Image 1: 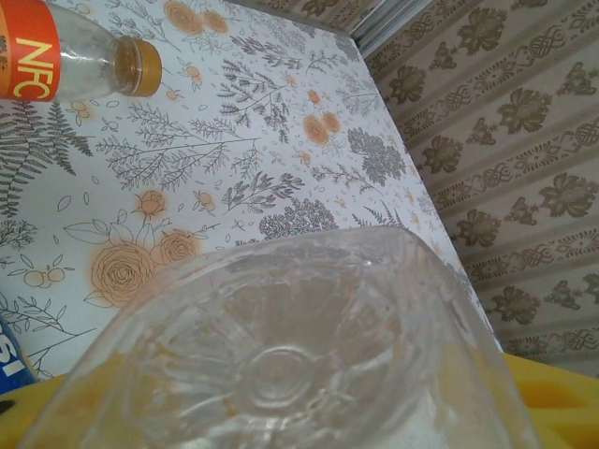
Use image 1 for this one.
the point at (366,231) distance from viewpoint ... 16.7 inches.
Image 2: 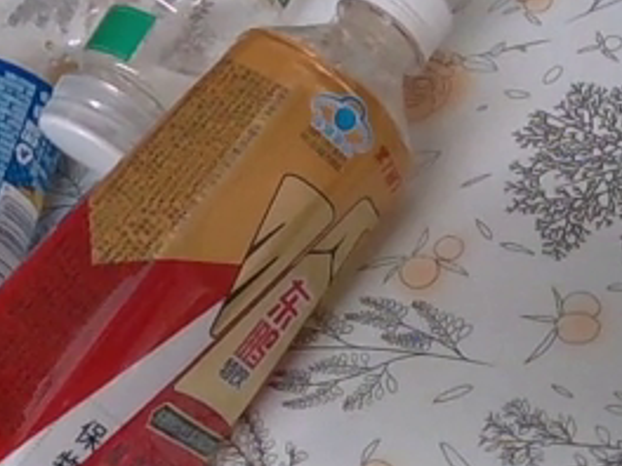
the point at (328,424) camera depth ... 10.2 inches.
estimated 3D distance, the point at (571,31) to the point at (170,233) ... 5.8 inches.
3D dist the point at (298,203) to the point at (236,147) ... 0.8 inches.
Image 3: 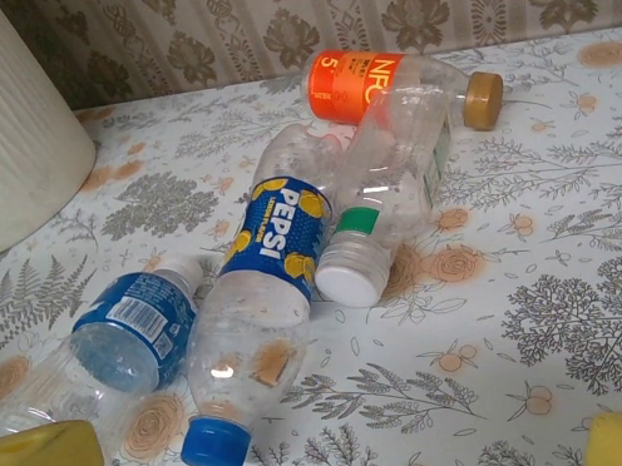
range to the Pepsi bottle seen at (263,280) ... 10.3 inches.
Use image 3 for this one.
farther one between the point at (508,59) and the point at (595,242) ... The point at (508,59).
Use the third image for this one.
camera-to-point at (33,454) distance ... 3.0 inches.
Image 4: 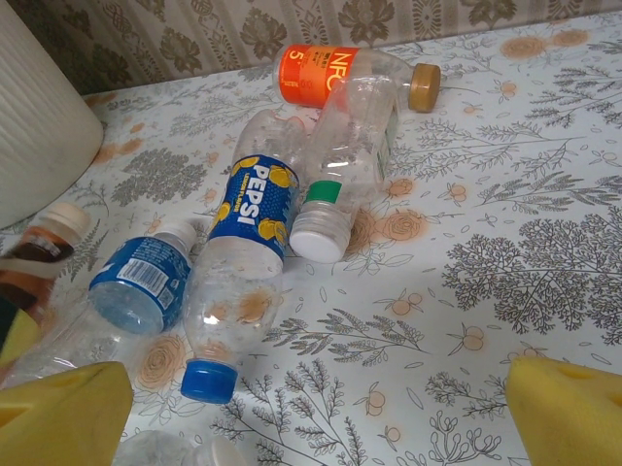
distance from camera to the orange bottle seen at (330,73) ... 13.7 inches.
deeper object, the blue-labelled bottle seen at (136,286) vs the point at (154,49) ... The point at (154,49).
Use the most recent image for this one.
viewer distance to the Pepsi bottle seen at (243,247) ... 9.6 inches.
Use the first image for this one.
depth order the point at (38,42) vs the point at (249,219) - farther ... The point at (249,219).
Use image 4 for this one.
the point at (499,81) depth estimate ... 14.0 inches.
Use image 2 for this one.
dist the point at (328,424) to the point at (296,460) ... 0.5 inches.
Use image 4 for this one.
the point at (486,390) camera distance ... 8.1 inches.
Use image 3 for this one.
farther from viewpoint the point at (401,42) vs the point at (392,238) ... The point at (401,42).
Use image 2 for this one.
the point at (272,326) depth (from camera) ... 9.6 inches.
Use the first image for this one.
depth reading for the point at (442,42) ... 23.4 inches.
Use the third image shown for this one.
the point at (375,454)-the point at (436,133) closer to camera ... The point at (375,454).
